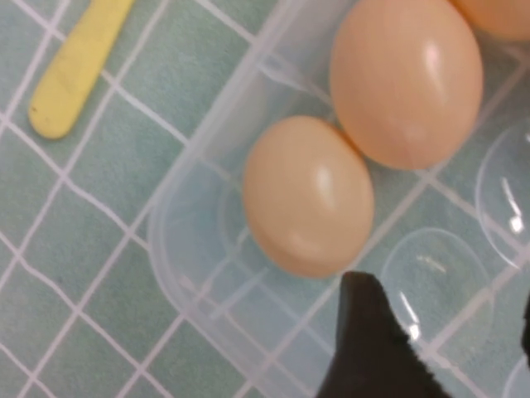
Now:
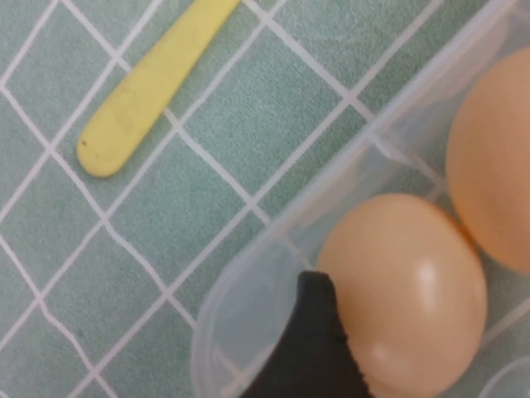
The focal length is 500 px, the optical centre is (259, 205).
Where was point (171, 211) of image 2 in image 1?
[121, 162]
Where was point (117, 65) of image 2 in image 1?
[53, 36]
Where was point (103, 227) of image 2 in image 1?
[64, 183]
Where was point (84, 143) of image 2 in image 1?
[34, 110]
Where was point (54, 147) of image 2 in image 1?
[8, 118]
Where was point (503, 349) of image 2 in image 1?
[399, 232]
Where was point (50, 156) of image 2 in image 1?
[6, 127]
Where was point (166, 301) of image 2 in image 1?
[130, 239]
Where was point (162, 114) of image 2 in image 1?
[100, 74]
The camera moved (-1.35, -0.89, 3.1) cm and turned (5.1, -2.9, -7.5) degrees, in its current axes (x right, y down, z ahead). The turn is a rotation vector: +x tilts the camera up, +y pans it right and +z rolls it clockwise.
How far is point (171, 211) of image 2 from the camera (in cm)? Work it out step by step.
In image 1: (121, 162)
Lens distortion: small
With the camera's turn undone = (121, 162) rotated by (-5.1, 2.9, 7.5) degrees = (152, 191)
Disparity in y = 191 - 211 = -20 px
Pixels from centre = 191 - 205 = -14 px
Depth = (focal length * move down - pixels from centre * move ahead) / disparity = (500 * (-0.89) - (-14) * 3.1) / (-20) = (-445 - (-43.4)) / (-20) = -401.6 / (-20) = 20.1 cm
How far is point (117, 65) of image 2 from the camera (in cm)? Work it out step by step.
In image 1: (53, 36)
Lens distortion: small
With the camera's turn undone = (53, 36) rotated by (-5.1, 2.9, 7.5) degrees = (107, 64)
Disparity in x = 107 - 117 = -10 px
Pixels from centre = 107 - 259 = -152 px
Depth = (focal length * move right - pixels from centre * move ahead) / disparity = (500 * (-1.35) - (-152) * 3.1) / (-10) = (-675 - (-471.2)) / (-10) = -203.8 / (-10) = 20.4 cm
